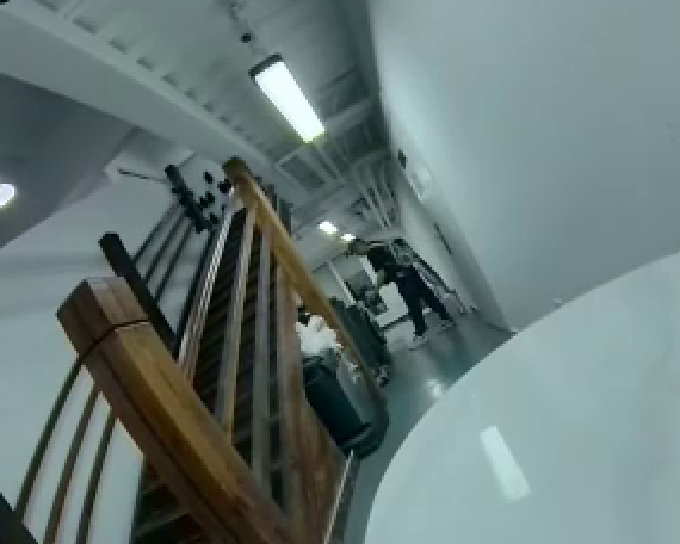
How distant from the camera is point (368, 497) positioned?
154.0 centimetres

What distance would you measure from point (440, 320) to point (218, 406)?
3282 millimetres

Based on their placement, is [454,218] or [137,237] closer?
[454,218]

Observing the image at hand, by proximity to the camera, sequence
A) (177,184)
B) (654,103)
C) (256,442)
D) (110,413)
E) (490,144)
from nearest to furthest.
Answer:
(654,103) < (256,442) < (490,144) < (110,413) < (177,184)

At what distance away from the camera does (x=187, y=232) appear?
14.924 ft

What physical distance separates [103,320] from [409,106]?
2.019 metres

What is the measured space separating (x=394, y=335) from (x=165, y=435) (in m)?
3.447

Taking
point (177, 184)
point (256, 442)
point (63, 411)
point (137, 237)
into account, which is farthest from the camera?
point (177, 184)

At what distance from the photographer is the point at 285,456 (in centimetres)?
138.8

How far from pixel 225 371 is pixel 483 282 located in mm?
2106

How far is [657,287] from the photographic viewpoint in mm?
280

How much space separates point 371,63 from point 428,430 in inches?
110.82

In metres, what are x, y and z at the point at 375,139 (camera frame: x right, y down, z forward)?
(0.375, -1.500, 4.181)

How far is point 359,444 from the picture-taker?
2.006m

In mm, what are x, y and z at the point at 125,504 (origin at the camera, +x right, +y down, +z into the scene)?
(-1376, 1299, 1747)

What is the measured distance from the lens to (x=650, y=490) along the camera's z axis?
0.328 ft

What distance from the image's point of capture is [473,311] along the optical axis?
3.991 metres

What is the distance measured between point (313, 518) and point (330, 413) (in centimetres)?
83.2

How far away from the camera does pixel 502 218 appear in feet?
5.322

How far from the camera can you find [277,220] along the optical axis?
296.3 centimetres

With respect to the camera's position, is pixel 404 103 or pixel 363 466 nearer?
pixel 363 466

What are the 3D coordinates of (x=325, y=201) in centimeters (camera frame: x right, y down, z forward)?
(-17.6, -85.0, 453.8)
